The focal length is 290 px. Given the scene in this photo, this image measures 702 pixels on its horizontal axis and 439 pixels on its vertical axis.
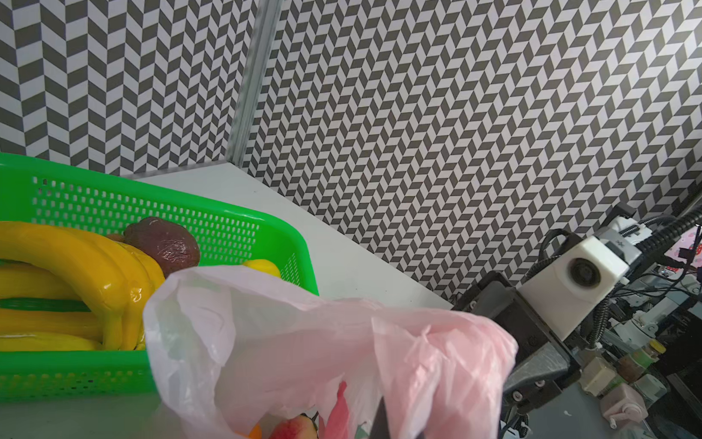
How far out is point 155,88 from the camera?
59.5 centimetres

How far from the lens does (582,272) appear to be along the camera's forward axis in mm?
173

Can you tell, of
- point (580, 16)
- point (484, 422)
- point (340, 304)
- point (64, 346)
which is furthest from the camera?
point (580, 16)

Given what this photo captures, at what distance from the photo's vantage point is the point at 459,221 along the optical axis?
71.8 cm

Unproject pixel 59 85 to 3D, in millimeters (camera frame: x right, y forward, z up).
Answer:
(-399, 479, 170)

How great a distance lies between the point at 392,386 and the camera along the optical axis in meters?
0.072

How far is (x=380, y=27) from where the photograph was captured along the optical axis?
0.664 metres

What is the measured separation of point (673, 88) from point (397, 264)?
0.688 metres

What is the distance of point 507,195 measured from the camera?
0.662 meters

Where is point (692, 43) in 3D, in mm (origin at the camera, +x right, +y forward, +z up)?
(639, 484, 315)

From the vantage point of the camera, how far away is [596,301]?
0.544 ft

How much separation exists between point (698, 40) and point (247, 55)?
0.919m

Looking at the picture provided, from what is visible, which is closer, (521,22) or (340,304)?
(340,304)

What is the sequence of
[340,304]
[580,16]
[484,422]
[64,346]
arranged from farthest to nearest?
[580,16] → [64,346] → [340,304] → [484,422]

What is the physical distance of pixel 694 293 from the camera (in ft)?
1.789

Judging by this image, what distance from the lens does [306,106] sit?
770mm

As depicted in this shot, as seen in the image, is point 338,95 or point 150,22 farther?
point 338,95

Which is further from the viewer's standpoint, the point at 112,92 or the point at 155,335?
the point at 112,92

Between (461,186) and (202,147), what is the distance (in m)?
0.635

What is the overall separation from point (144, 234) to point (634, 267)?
0.496m

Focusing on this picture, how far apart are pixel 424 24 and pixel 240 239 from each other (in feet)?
1.830

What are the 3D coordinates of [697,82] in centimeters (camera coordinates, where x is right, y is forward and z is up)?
(67.0, 49.2, 25.4)

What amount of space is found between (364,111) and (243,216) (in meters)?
0.403
